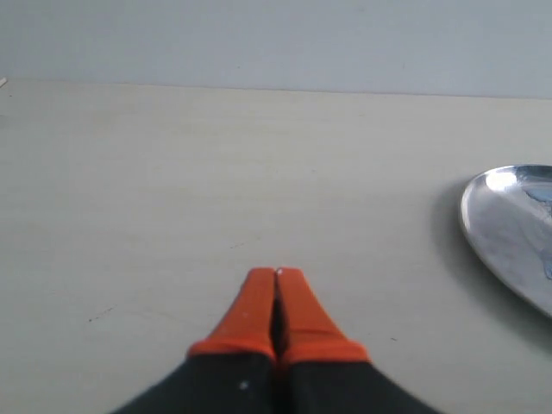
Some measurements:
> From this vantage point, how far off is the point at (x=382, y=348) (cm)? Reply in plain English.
The point at (x=382, y=348) has a depth from the camera of 28.4 cm.
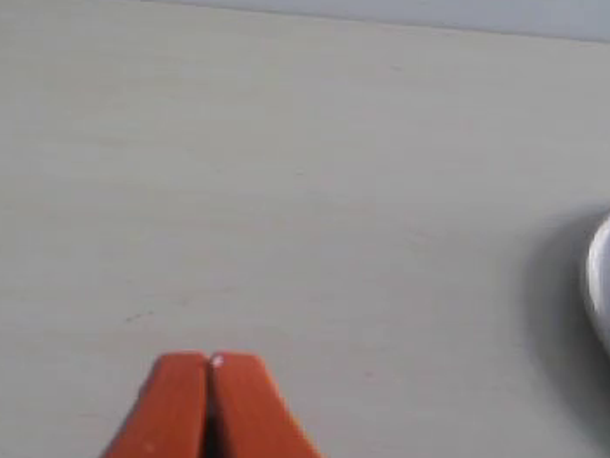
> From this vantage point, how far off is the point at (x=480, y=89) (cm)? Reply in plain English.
The point at (x=480, y=89) has a depth from the camera of 56.1 cm.
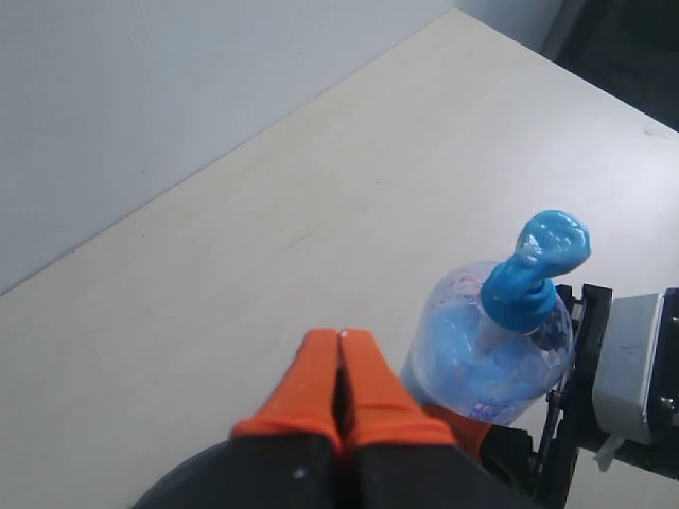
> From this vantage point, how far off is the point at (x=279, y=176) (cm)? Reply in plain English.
The point at (x=279, y=176) has a depth from the camera of 56.7 cm.
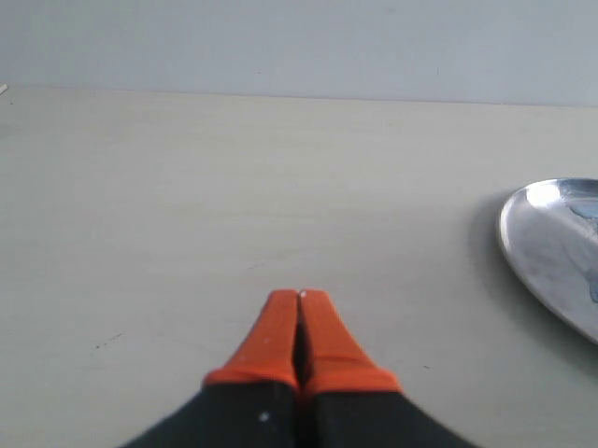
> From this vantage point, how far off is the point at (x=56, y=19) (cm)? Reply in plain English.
The point at (x=56, y=19) has a depth from the camera of 54.3 cm.
